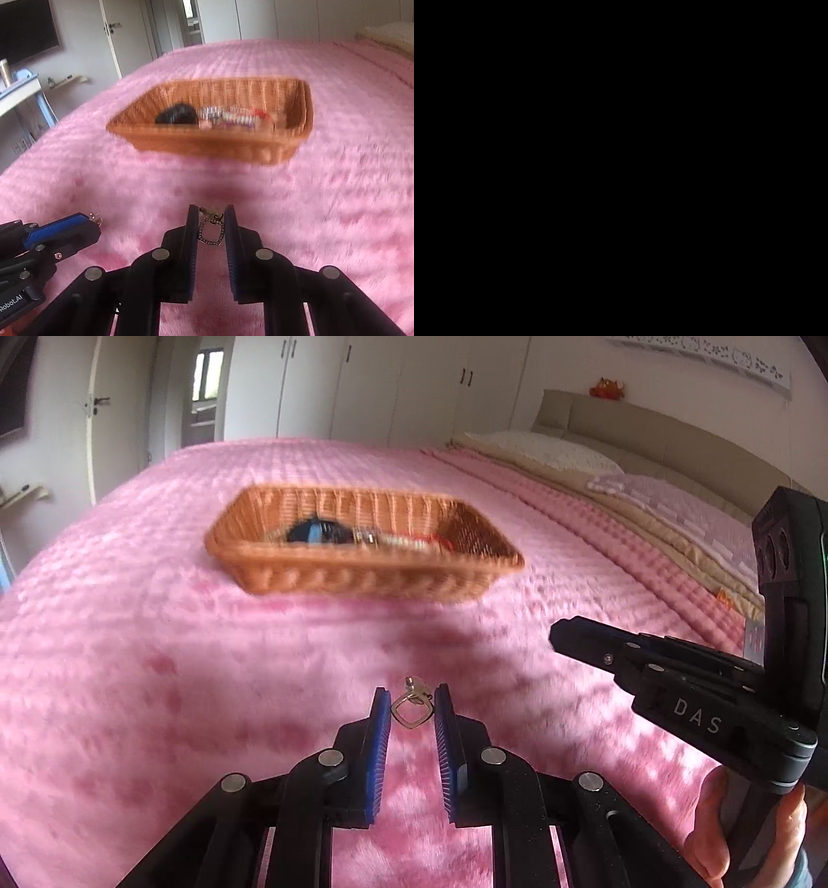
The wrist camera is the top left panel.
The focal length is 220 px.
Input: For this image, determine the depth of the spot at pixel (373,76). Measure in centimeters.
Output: 49.3 centimeters.
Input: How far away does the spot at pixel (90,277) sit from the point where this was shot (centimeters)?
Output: 6.4 centimeters.
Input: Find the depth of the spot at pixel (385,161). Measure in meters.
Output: 0.226 meters.
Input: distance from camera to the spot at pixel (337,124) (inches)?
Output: 12.3 inches.
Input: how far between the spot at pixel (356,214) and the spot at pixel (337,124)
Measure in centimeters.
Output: 19.1 centimeters.
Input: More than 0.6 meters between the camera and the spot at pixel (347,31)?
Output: Yes.
